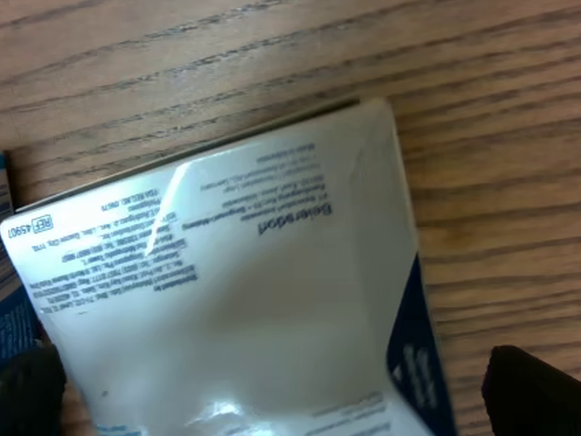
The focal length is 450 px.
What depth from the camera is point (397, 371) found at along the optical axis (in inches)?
3.67

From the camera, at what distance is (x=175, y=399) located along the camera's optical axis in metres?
0.089

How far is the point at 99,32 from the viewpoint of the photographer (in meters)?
0.109

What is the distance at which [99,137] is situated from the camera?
11.5 centimetres

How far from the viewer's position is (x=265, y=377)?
0.295 ft

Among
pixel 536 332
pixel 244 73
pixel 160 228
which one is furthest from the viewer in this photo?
pixel 536 332

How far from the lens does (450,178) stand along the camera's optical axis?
124mm

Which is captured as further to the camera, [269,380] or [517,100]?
[517,100]

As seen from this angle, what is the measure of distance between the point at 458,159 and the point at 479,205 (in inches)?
0.58

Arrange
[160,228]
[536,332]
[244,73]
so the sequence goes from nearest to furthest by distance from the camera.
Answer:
[160,228] < [244,73] < [536,332]

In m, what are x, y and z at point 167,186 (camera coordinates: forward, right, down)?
(0.080, -0.023, -0.006)

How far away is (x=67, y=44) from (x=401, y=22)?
0.085 metres

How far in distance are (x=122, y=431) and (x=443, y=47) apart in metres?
0.118

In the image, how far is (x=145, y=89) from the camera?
0.113 metres

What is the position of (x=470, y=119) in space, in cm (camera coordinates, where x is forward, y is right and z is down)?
(12.0, 4.8, -2.6)

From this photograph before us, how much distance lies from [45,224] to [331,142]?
5.5 cm

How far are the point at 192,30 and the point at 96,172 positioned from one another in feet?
0.149

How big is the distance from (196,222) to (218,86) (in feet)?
0.155

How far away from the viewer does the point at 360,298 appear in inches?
3.49

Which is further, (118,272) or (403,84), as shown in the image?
(403,84)

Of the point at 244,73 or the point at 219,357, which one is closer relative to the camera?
the point at 219,357

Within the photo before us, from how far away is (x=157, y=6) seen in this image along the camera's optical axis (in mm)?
108

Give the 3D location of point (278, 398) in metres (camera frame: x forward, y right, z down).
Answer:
(0.091, -0.003, 0.037)
